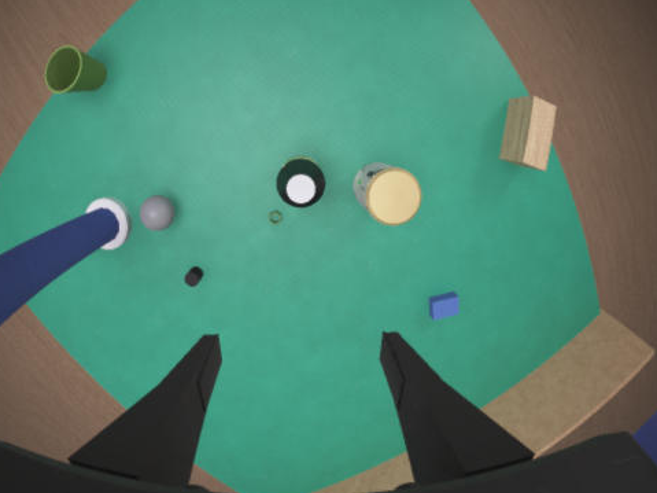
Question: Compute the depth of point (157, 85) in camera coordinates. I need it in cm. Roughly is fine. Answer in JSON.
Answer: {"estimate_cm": 44}

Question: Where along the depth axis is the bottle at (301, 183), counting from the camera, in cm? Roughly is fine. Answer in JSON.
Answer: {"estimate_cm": 36}

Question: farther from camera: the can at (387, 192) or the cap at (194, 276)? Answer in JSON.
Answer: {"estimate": "cap"}

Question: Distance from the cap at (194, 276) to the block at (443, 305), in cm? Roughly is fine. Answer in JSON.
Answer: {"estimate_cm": 43}

